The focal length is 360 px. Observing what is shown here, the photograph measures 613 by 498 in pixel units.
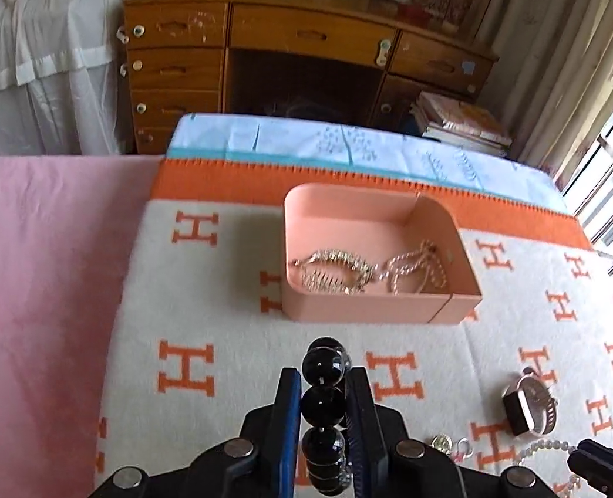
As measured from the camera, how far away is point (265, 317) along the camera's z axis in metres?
0.303

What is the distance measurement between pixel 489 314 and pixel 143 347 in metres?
0.337

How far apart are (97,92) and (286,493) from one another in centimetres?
132.5

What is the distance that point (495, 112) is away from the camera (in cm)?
100.6

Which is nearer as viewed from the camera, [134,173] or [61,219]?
[61,219]

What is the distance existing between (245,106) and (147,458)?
1.320 meters

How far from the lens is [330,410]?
0.105 meters

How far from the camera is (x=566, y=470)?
0.234 m

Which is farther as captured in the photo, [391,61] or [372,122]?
[372,122]

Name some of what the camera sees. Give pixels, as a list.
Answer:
- black bead bracelet [322,408]

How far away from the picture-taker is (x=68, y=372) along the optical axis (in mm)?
351

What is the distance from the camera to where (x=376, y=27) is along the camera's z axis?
90.7 centimetres

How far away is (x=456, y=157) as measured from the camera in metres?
0.535

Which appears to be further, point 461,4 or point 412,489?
point 461,4

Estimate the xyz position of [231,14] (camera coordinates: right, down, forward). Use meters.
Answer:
(-0.221, -0.694, 0.881)

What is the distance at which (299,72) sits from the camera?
1.333 metres

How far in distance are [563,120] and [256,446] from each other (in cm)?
94.6

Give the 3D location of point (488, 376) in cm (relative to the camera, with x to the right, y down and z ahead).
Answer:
(17.3, 11.7, 29.5)
